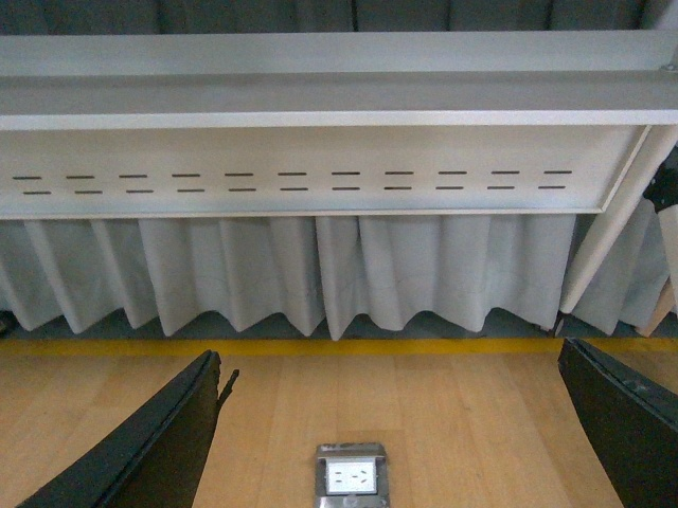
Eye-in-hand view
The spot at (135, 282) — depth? 34.5 in.
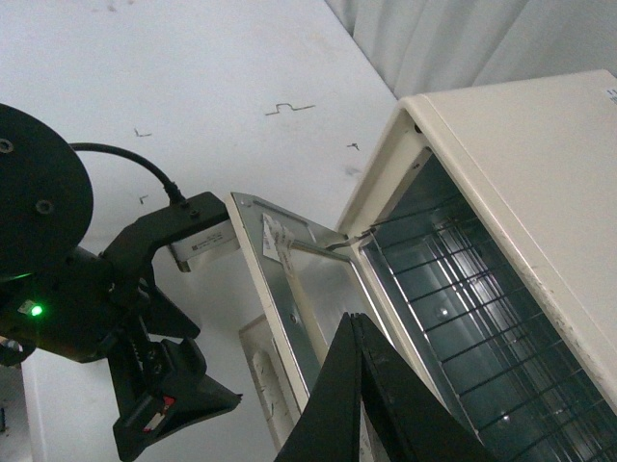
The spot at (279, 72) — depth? 20.8 in.
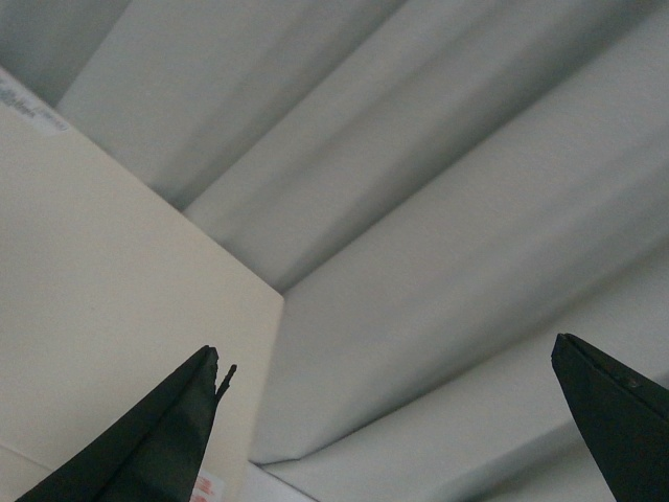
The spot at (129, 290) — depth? 8.5 in.
